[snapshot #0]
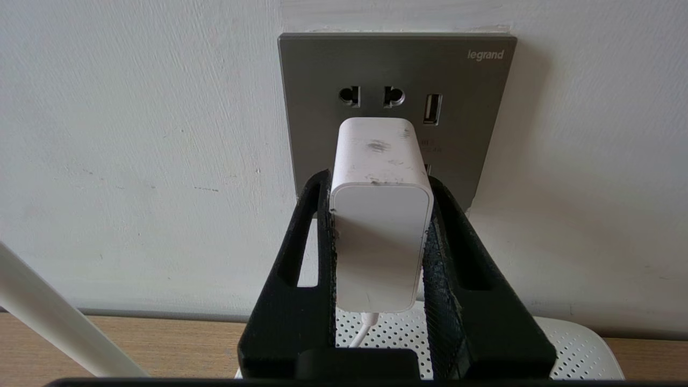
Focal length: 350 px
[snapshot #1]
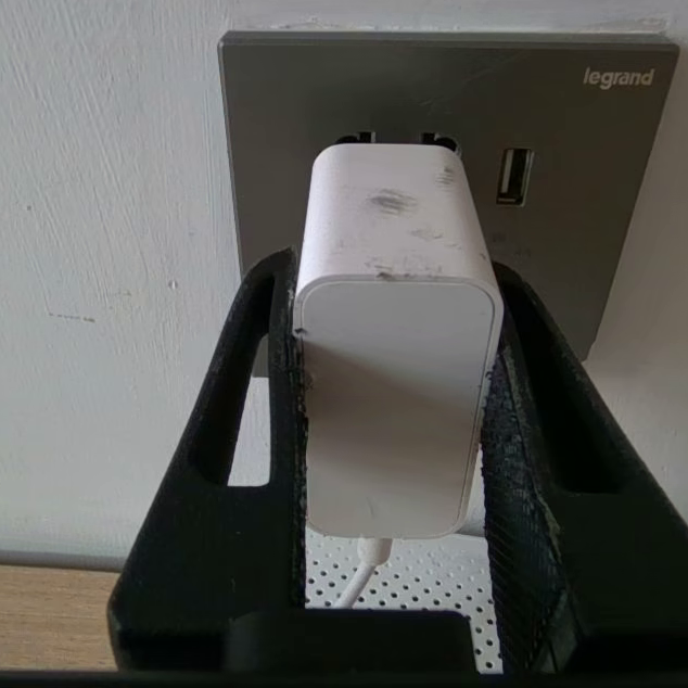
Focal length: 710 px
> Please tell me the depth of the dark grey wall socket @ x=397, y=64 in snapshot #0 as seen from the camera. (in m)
0.125
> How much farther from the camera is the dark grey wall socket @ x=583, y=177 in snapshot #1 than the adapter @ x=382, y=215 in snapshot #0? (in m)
0.038
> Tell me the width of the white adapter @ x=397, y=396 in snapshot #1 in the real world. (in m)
0.030
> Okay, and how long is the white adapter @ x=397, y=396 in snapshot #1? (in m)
0.072
